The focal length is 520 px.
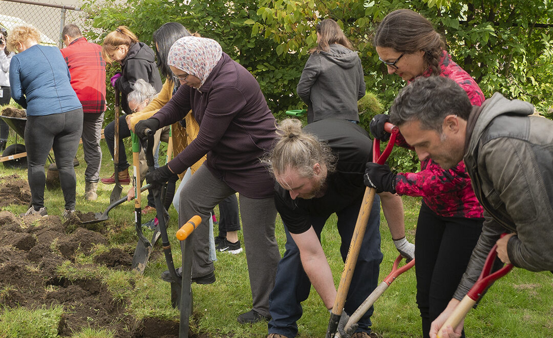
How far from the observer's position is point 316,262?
2.69 metres

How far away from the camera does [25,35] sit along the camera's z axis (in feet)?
16.3

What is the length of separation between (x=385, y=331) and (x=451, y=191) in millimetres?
1529

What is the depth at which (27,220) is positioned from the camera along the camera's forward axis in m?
5.16

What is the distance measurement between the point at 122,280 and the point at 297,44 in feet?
10.3

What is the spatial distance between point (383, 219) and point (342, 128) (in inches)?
116

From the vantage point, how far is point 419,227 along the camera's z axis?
2475 millimetres

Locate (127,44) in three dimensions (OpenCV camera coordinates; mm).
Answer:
(-1500, -1253, 5227)

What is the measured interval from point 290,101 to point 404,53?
197 inches

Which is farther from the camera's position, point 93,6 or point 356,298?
point 93,6

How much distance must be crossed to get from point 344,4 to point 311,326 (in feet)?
12.6

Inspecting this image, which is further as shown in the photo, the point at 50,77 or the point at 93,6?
the point at 93,6

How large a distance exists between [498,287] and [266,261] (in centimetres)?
185

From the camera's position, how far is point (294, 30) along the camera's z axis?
5.59 meters

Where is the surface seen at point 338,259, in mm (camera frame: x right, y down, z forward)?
(530, 770, 4434)

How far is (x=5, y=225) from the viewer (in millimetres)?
4926

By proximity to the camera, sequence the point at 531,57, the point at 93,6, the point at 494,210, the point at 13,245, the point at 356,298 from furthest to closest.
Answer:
1. the point at 93,6
2. the point at 531,57
3. the point at 13,245
4. the point at 356,298
5. the point at 494,210

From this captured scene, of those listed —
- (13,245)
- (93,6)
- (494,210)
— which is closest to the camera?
(494,210)

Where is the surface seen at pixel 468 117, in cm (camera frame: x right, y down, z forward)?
(66, -18, 180)

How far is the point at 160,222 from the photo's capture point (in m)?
3.46

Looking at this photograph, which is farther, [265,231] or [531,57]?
[531,57]

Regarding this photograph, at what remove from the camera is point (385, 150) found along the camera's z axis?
2512 millimetres

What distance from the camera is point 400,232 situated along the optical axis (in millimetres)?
2949
